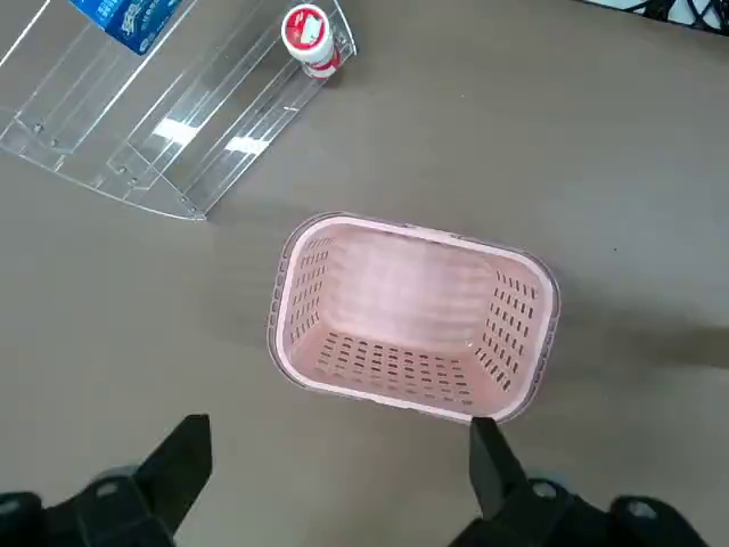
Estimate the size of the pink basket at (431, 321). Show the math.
True size ≈ 29.7 cm
Edge pixels: (276, 288), (549, 347)
Size in the image = √((549 - 276)² + (347 - 288)²) = 279 px
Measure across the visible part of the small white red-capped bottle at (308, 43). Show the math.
True size ≈ 5.2 cm
Edge pixels: (289, 53), (332, 31)
Size in the image = √((332 - 289)² + (53 - 31)²) = 48 px
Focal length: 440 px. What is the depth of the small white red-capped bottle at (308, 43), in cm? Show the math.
Depth = focal length × true size / size in the image = 440 × 5.2 / 48 = 47.7 cm
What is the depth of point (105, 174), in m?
0.631
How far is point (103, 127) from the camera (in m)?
0.620
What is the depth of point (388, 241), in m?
0.626
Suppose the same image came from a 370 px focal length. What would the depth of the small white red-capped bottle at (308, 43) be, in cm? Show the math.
Depth = focal length × true size / size in the image = 370 × 5.2 / 48 = 40.1 cm
